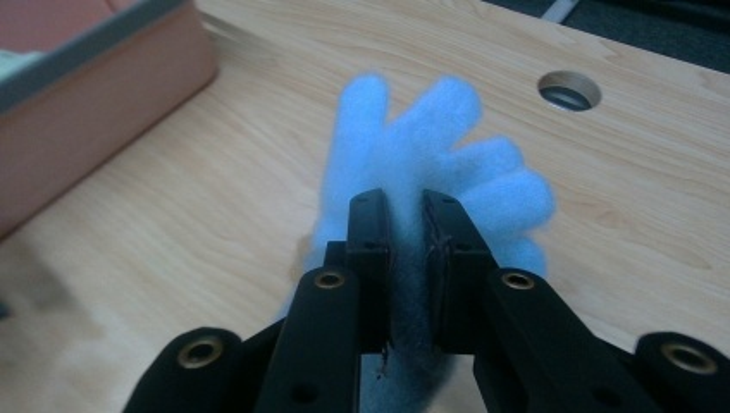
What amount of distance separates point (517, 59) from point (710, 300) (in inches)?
9.07

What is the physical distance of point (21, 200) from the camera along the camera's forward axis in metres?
0.255

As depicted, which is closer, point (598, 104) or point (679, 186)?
point (679, 186)

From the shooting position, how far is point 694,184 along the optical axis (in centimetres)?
25.4

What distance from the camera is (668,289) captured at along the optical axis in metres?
0.216

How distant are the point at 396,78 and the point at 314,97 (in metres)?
0.075

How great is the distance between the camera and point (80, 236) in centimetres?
25.8

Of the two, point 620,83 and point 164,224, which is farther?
point 620,83

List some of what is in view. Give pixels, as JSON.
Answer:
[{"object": "fluffy light-blue glove", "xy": [448, 155]}]

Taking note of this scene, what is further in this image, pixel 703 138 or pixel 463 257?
pixel 703 138

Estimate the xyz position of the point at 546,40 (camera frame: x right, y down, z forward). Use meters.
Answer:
(0.170, -0.155, 0.347)

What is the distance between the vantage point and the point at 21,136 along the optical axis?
234 millimetres

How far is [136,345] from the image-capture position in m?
0.216

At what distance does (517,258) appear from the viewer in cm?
12.8

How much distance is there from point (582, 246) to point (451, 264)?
19.8cm

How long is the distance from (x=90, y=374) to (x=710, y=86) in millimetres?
485

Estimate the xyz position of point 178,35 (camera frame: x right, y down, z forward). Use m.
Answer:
(-0.143, -0.131, 0.285)

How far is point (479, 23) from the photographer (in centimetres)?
36.7
